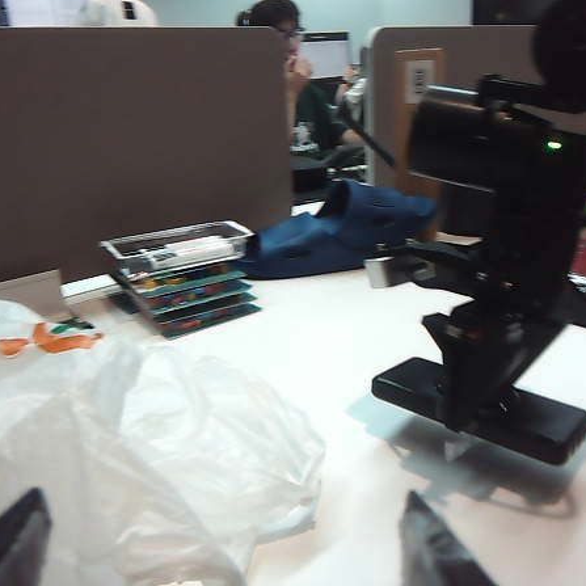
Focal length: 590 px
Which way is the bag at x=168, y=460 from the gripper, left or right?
left
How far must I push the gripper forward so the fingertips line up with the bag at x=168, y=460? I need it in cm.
21.0
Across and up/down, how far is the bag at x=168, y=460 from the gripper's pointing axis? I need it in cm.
6.4 to the left and 21.0 down
